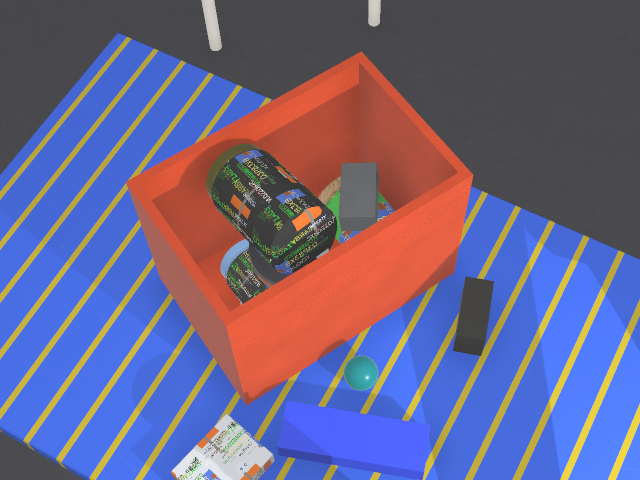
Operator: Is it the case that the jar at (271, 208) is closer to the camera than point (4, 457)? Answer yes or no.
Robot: yes
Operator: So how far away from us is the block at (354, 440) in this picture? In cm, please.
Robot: Its depth is about 110.5 cm.
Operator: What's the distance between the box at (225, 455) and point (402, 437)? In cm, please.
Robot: 19.4 cm or so.
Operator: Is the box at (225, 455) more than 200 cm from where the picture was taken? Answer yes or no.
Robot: no
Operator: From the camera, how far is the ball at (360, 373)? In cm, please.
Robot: Approximately 113.5 cm.
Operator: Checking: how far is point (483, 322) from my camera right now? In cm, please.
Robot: Looks like 115.4 cm.
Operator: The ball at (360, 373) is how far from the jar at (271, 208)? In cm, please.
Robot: That's roughly 23.6 cm.
